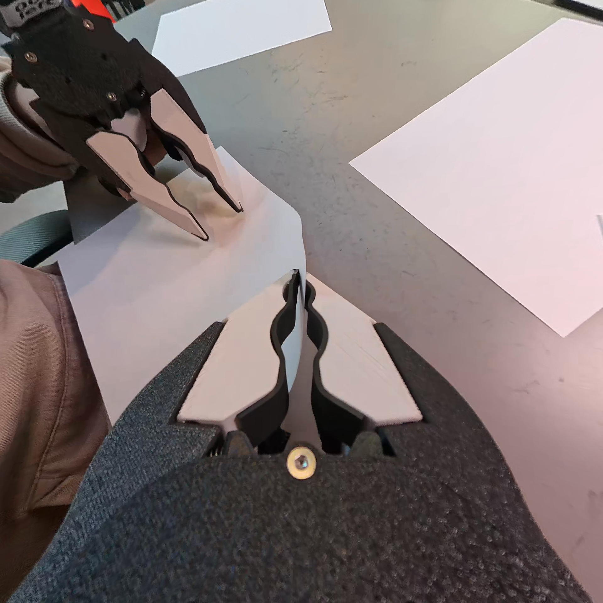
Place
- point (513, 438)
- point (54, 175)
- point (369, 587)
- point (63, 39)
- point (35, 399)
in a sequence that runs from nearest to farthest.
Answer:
point (369, 587) → point (513, 438) → point (63, 39) → point (35, 399) → point (54, 175)

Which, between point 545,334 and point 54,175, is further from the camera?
point 54,175

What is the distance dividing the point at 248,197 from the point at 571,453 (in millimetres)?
300

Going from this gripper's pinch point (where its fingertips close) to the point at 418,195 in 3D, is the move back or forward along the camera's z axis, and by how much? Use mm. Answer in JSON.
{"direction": "forward", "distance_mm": 66}

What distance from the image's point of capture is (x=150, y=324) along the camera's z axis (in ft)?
0.724

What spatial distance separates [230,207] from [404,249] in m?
0.171

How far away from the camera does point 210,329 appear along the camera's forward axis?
9.3 cm

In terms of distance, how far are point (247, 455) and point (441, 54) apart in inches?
16.37

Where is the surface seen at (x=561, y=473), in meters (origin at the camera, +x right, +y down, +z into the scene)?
(0.140, 0.093, 0.137)

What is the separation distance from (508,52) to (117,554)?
44.3cm

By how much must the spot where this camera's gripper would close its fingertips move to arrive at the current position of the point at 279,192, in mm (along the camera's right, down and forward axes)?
(-21, -93, 97)

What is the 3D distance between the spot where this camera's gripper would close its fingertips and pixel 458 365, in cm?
11.7

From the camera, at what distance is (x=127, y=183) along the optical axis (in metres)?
0.193

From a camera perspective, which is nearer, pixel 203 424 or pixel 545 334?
pixel 203 424

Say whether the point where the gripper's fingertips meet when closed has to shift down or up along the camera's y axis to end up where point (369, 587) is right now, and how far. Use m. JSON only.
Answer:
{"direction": "down", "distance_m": 0.057}

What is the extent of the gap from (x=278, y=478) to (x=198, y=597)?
0.060ft

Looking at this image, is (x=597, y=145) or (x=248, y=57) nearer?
(x=597, y=145)

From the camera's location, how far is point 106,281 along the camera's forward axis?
248mm

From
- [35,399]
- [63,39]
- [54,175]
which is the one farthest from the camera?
[54,175]

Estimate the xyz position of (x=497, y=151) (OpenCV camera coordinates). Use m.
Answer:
(0.171, -0.131, 0.220)

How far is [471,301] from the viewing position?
17.8cm

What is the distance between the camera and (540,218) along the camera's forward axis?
191 mm

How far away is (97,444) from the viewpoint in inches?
8.41

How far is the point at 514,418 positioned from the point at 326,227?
186 mm

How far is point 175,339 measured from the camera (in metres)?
0.211

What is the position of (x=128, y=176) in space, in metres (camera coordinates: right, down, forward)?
(-0.132, -0.095, 0.193)

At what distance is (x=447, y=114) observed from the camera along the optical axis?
24.6cm
